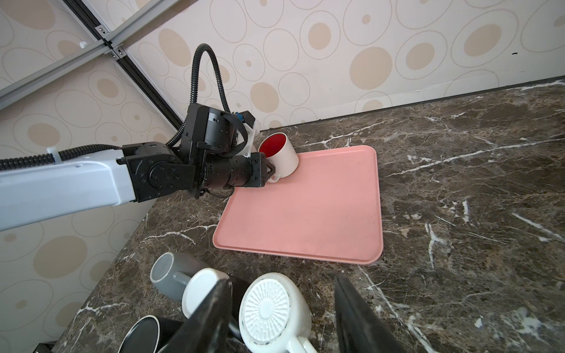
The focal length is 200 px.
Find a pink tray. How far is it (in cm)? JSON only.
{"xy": [312, 216], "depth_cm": 42.5}
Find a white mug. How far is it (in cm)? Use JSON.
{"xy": [287, 164], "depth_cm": 49.8}
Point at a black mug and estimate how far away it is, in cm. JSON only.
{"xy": [148, 336], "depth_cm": 30.2}
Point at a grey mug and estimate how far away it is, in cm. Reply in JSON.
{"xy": [175, 267], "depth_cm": 36.2}
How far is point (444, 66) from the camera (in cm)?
47.7
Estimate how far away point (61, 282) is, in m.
0.542
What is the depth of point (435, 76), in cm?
49.6
